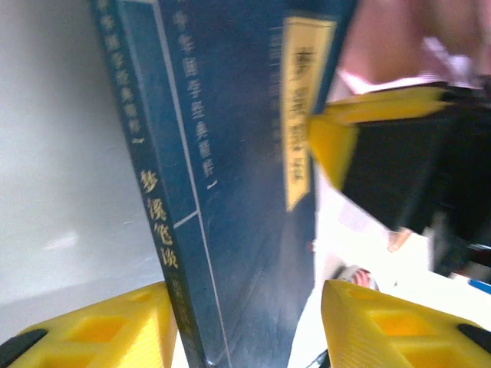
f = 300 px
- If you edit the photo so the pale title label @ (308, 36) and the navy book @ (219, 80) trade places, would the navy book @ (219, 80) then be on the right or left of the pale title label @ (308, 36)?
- right
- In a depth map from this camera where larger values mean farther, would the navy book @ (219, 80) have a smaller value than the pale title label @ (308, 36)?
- yes
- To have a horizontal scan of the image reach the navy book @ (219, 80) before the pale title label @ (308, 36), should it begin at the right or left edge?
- left
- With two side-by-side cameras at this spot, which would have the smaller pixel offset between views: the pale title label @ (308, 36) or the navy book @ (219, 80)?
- the pale title label
